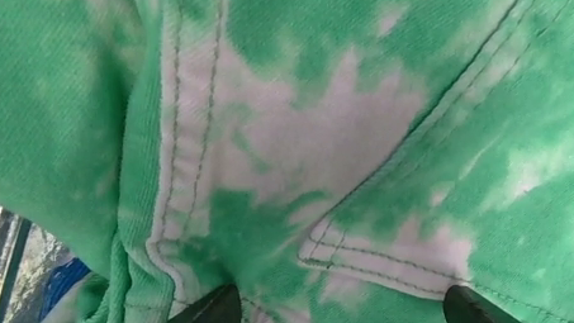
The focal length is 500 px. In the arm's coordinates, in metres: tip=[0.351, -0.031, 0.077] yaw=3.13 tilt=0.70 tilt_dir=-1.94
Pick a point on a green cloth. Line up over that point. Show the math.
Green cloth: pixel (346, 123)
Spot straight below the gripper: (346, 300)
Offset right in the image ≈ -0.012 m
Offset up in the image ≈ 0.052 m
Image right, in the arm's axes = (cos(yaw), sin(yaw)) = (cos(3.13), sin(3.13)) = (-1.000, 0.012)
Image up, in the arm's axes = (-sin(yaw), cos(yaw)) = (-0.012, -1.000)
Move = offset right · image right + offset up · image up = -0.012 · (-1.000, 0.012) + 0.052 · (-0.012, -1.000) = (0.011, -0.052) m
New position = tip + move = (0.351, -0.031) + (0.011, -0.052) = (0.362, -0.083) m
Length of the move = √(0.011² + (-0.052)²) = 0.053 m
Already lined up (within 0.02 m)? 0.053 ≥ 0.02, so no
